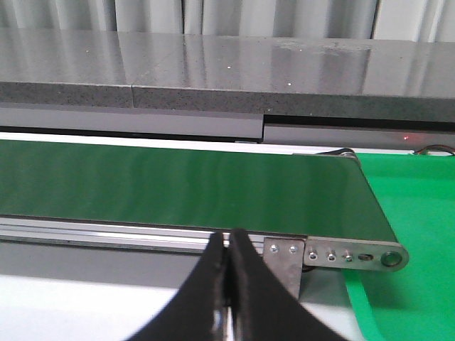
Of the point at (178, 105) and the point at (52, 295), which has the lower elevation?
the point at (52, 295)
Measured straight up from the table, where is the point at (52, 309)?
0.000 meters
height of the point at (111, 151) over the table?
0.069 meters
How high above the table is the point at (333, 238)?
0.070 meters
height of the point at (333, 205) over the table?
0.069 meters
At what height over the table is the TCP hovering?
0.175 meters
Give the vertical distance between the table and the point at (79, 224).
0.066 meters
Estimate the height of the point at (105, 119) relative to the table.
0.027 meters
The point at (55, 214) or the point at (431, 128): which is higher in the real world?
the point at (55, 214)
